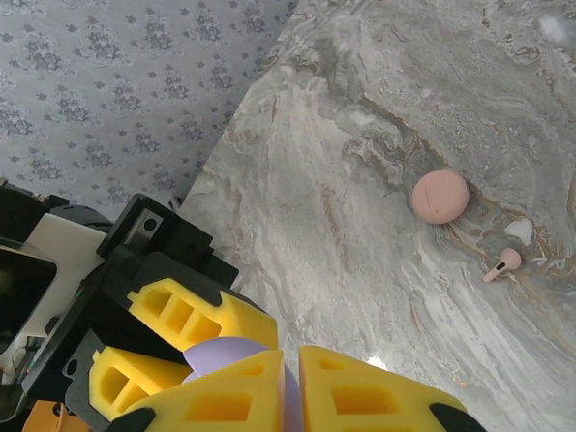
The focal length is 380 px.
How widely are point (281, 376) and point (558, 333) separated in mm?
265

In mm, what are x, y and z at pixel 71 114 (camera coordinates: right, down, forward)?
(-359, -168, 622)

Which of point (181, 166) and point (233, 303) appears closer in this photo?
point (233, 303)

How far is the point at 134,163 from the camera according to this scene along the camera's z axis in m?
0.713

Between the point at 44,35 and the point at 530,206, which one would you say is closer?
the point at 530,206

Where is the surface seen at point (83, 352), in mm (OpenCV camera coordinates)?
(-81, 54, 148)

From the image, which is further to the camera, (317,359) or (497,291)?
(497,291)

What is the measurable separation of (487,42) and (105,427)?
0.424 meters

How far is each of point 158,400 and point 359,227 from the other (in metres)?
0.358

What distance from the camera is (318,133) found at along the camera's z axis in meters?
0.506

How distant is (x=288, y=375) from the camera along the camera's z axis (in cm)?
8.6

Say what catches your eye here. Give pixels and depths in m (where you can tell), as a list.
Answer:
- round pink case (439,196): 0.329 m
- marble table (363,182): 0.424 m
- open lid (229,354)
- loose pink earbud (504,263): 0.282 m

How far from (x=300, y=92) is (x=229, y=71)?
0.703 ft

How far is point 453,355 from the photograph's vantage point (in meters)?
0.301

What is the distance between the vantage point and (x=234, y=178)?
0.626 meters

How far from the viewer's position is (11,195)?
12.6 cm

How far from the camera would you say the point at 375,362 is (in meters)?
0.344

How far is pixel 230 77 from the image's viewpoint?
2.353ft
